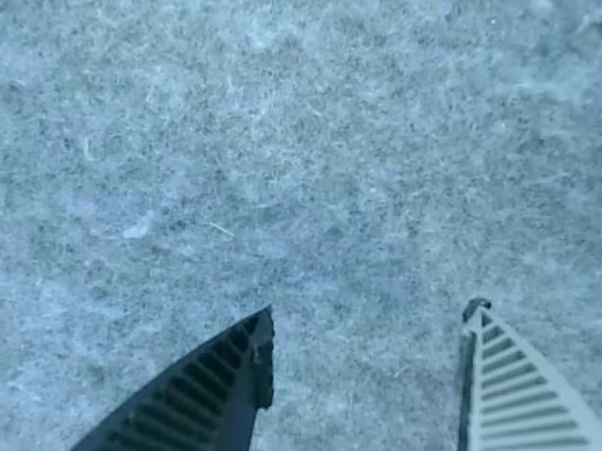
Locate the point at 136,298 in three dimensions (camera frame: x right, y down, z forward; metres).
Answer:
(-0.040, 0.018, 0.151)

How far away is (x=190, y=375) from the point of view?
105mm

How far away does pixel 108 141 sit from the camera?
15.0 centimetres

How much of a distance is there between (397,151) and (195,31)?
56mm

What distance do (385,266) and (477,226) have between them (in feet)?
0.076

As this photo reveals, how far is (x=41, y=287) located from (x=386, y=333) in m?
0.086

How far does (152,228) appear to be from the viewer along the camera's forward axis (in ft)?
0.490

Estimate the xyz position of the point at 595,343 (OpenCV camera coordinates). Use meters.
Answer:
(0.066, 0.026, 0.137)

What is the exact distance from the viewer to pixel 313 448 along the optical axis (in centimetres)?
14.6

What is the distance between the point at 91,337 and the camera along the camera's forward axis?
15.3 cm

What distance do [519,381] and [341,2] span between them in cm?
9.1

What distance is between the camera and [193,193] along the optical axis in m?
0.148

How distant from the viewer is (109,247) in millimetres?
151

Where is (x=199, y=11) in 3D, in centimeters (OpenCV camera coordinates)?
(-2.4, -5.0, 14.6)

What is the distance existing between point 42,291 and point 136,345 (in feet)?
0.090

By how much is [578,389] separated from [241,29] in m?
0.113

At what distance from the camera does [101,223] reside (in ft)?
0.495

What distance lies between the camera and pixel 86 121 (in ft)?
0.494
